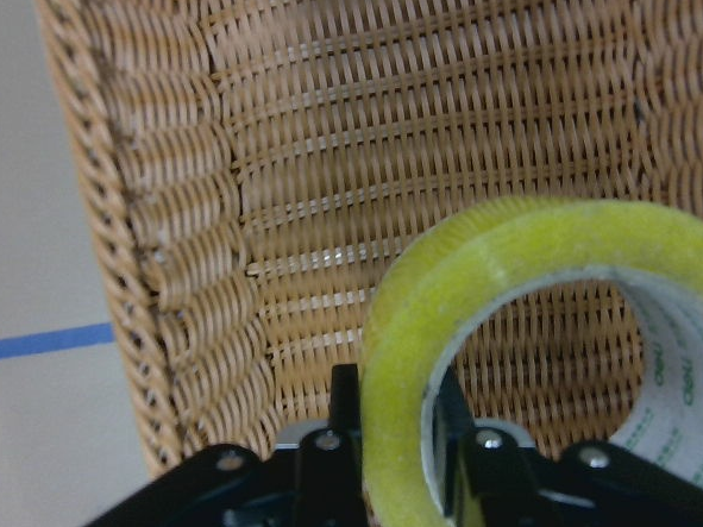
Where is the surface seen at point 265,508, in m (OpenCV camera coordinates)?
(-0.013, 0.037, 0.085)

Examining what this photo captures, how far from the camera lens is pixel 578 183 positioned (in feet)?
0.772

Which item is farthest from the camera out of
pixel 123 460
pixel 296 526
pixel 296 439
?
pixel 123 460

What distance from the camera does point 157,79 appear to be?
20.2 cm

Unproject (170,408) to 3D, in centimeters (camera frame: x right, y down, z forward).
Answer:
(-6.0, 4.8, 18.4)

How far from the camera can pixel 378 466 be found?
0.130 meters

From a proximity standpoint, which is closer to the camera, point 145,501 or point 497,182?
point 145,501

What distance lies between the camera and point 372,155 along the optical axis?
238mm

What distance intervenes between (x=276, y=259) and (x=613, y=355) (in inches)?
6.02

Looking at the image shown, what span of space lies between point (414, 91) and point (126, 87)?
112mm

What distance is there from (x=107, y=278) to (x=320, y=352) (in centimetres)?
10.5

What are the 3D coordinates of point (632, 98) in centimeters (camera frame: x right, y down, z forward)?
(11.4, -6.7, 22.5)

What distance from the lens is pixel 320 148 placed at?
0.238m

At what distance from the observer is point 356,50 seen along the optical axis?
0.231 metres

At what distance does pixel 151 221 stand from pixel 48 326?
132 mm

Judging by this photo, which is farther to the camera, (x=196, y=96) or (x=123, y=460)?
(x=123, y=460)

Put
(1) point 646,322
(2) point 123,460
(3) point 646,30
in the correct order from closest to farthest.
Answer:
(1) point 646,322
(3) point 646,30
(2) point 123,460

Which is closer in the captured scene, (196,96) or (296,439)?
(296,439)

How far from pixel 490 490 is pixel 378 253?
0.156 m

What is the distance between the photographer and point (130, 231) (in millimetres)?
181

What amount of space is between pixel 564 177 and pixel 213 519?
0.195 m

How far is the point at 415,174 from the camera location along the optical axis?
237mm

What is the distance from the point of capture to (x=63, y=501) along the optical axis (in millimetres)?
299
